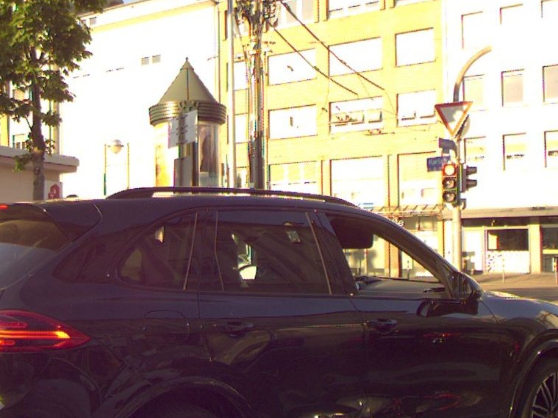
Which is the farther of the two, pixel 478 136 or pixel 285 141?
pixel 285 141

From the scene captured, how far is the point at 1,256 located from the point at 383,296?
2.21 metres

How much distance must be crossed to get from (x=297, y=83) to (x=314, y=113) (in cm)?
206

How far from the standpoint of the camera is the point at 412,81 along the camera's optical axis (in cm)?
4039

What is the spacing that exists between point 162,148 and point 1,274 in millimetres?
12523

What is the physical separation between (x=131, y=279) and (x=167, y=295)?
167 mm

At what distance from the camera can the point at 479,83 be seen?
3916cm

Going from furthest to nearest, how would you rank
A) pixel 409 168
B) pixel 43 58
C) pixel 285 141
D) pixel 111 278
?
pixel 285 141
pixel 409 168
pixel 43 58
pixel 111 278

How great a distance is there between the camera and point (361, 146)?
136ft

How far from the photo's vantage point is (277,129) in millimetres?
43654

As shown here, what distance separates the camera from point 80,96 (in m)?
49.7

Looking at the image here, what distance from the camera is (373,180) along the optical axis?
41.2 metres

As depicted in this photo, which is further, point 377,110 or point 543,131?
point 377,110

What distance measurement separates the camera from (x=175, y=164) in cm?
1214

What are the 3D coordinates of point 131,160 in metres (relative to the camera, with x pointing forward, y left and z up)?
(47.62, 9.84, 3.13)

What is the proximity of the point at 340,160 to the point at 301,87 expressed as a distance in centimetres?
475

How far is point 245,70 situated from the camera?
1841cm

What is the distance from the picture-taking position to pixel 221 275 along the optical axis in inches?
152

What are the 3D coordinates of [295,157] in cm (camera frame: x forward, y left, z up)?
(4305, -78, 285)

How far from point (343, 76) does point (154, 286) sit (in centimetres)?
3977

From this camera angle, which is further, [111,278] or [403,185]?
[403,185]

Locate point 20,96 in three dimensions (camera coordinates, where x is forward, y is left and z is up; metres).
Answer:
(9.83, 3.66, 1.55)

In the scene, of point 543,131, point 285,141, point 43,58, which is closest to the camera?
point 43,58
